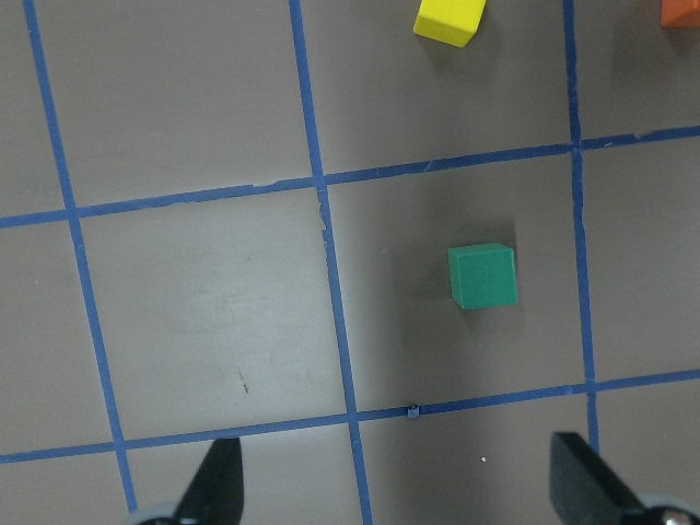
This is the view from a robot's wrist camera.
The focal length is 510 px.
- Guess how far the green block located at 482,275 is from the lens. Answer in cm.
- 43.9 centimeters
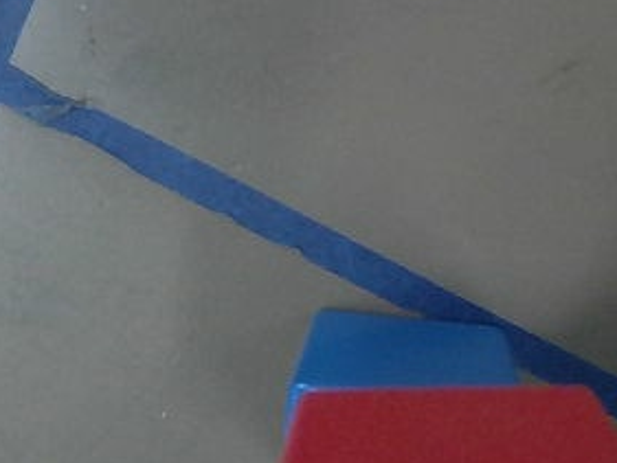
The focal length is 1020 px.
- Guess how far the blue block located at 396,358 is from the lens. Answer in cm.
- 22.7 centimeters
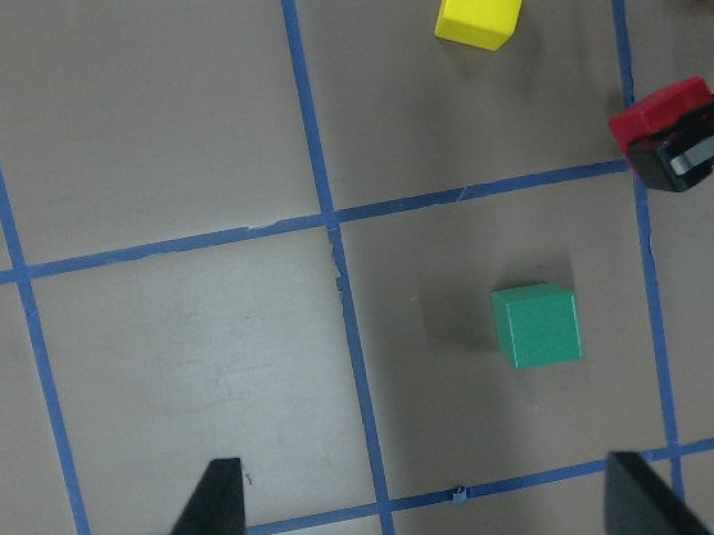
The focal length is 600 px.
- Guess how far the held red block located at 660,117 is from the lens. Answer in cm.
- 38.8 centimeters
